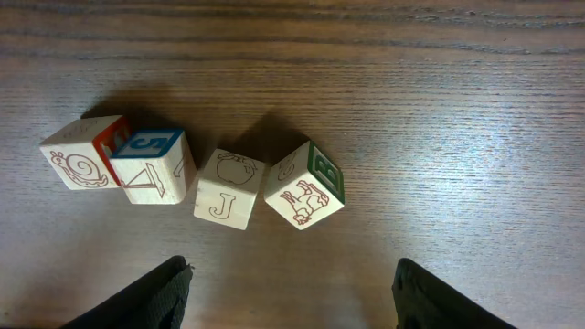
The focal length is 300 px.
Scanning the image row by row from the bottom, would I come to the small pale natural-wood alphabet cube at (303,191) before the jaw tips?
No.
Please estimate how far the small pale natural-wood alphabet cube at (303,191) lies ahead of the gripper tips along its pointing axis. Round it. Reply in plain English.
Approximately 6 cm.
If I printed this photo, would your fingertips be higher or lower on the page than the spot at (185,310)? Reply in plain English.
In the photo, the fingertips appear higher than the spot at (185,310).
